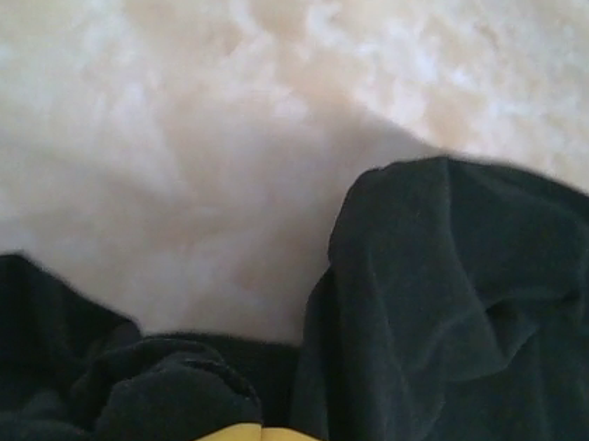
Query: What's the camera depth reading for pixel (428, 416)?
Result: 267 mm
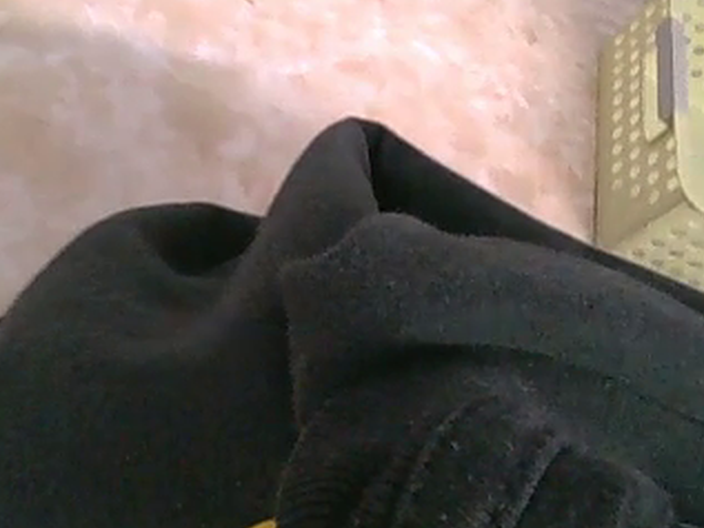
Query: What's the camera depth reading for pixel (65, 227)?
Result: 380 mm
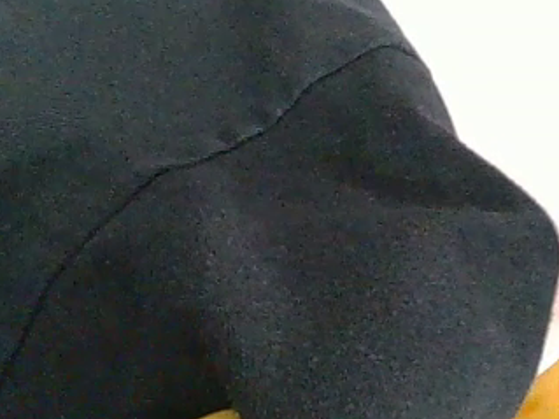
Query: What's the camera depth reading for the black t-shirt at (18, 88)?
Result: 124 mm
